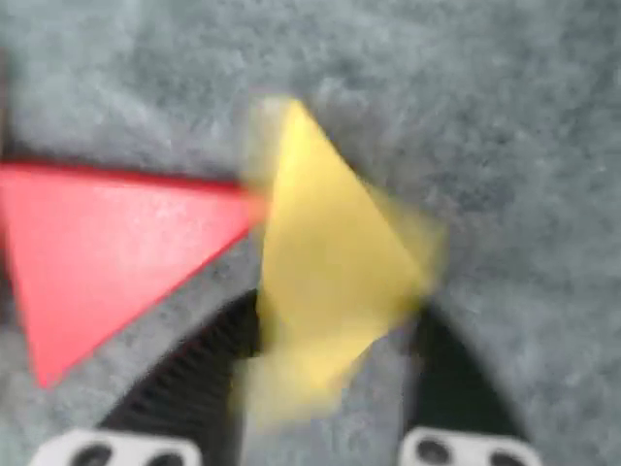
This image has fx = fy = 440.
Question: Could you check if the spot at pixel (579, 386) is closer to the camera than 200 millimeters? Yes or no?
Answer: yes

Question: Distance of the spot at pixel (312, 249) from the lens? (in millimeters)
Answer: 111 millimeters

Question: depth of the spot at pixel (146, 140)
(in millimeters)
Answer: 111 millimeters

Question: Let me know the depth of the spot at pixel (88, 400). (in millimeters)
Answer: 151 millimeters

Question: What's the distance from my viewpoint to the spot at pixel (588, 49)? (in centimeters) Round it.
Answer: 10 centimeters

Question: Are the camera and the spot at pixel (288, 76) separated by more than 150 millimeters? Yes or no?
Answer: no

